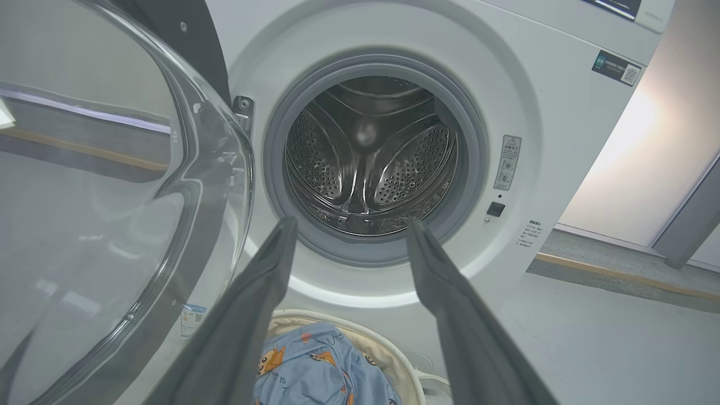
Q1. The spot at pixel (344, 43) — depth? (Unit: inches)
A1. Somewhere near 12.6 inches.

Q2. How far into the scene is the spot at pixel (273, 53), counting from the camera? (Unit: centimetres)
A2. I'd say 32.4 centimetres.

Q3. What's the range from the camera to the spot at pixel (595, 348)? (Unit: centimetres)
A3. Depth: 82.7 centimetres.

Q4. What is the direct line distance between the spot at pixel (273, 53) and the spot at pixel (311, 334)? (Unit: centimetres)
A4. Approximately 39.3 centimetres.

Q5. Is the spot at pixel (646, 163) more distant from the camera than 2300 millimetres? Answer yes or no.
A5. no

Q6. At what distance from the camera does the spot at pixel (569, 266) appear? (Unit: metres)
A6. Approximately 1.097 metres.

